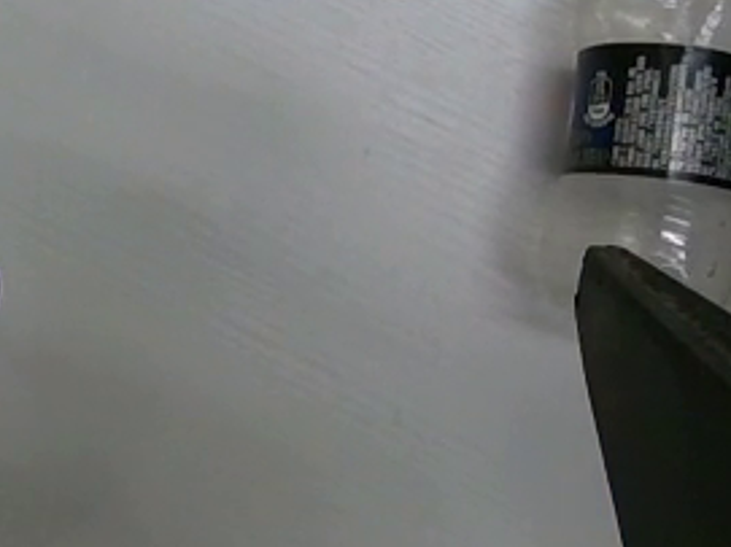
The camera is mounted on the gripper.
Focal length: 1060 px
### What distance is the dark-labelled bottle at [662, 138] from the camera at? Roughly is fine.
approximately 31 cm

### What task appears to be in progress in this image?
Possibly reaching for or grasping a bottle

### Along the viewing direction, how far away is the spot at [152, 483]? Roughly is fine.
approximately 37 cm

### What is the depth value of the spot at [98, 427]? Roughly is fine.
approximately 37 cm

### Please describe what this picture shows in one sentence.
A clear plastic bottle with a dark label lies partly in view on a pale surface, with a dark gripper finger in front of it.

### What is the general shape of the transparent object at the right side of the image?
Roughly cylindrical

